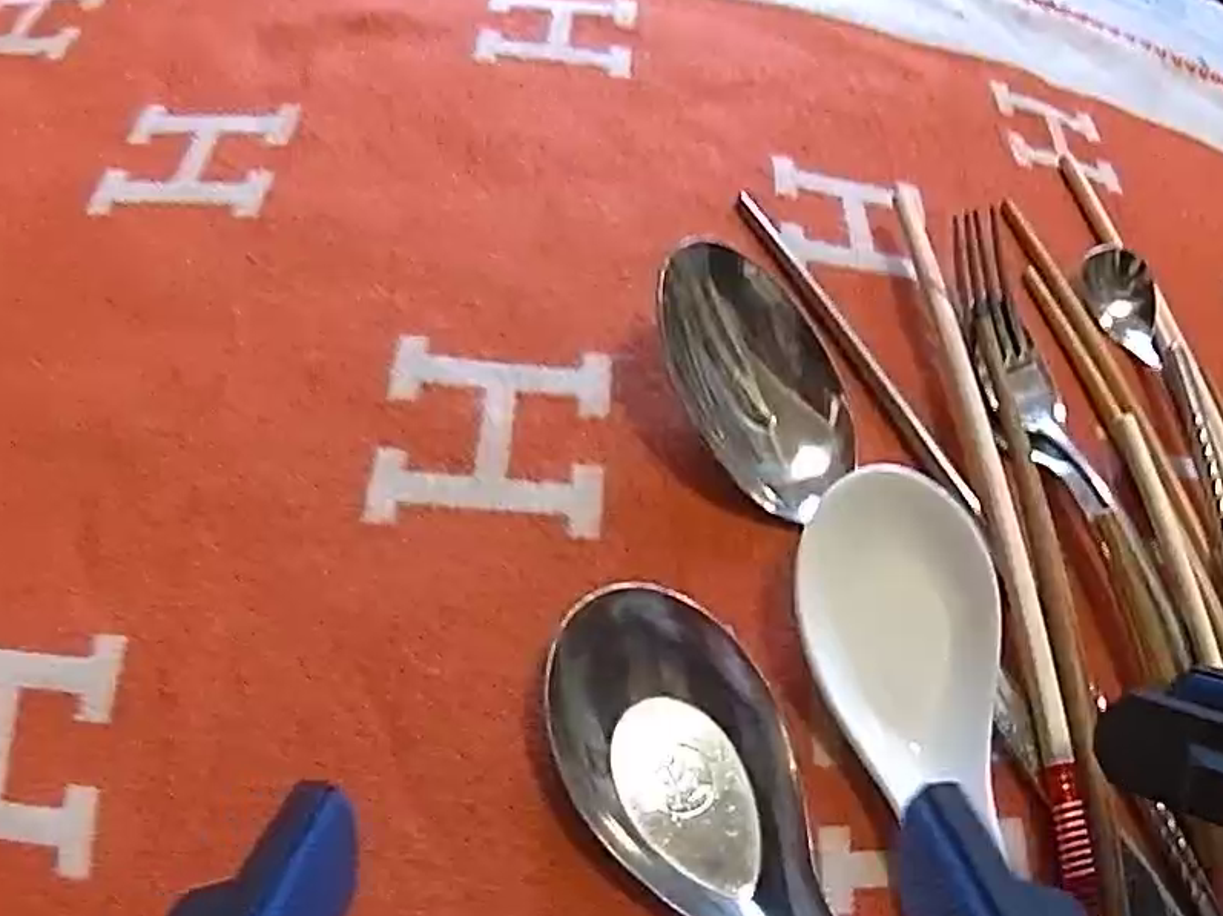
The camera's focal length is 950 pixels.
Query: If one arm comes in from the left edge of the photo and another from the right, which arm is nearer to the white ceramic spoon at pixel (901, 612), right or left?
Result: Right.
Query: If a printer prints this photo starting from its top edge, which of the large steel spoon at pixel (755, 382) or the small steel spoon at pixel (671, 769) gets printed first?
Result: The large steel spoon.
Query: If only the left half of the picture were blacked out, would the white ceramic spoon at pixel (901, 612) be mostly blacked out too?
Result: No.
